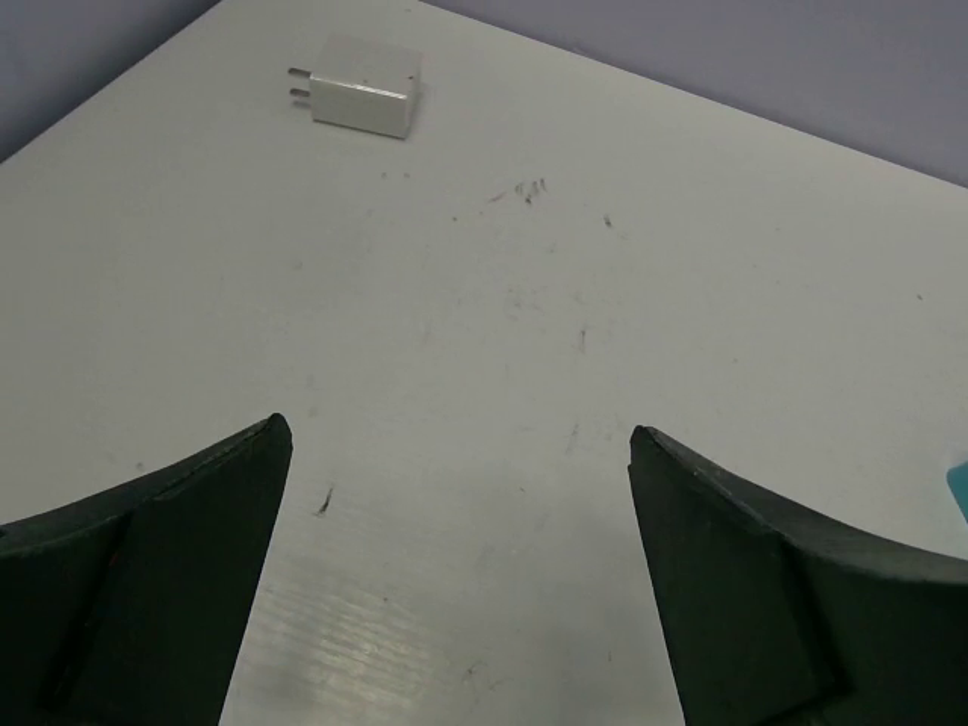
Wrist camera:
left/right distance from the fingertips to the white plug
left 0.063m

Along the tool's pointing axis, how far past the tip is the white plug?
about 0.254m

